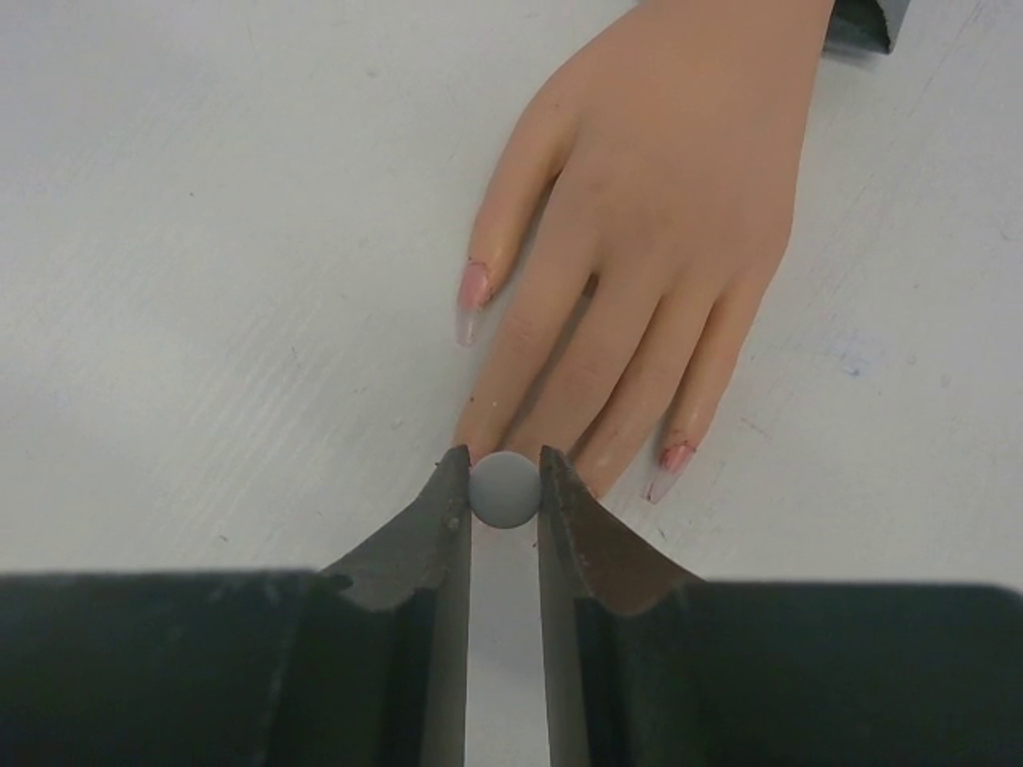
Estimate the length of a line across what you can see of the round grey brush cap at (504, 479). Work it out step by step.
Real span ~ 1.5 cm
Endpoints: (504, 453), (504, 528)
Span in pixels = 528 - 453 = 75 px
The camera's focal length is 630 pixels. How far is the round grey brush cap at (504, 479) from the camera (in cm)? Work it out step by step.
Depth = focal length * real span / span in pixels = 630 * 1.5 / 75 = 12.6 cm
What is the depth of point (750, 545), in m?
0.18
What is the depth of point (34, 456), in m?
0.19
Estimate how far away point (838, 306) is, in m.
0.20
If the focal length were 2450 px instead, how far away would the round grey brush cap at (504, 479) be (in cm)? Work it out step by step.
Depth = focal length * real span / span in pixels = 2450 * 1.5 / 75 = 49.0 cm
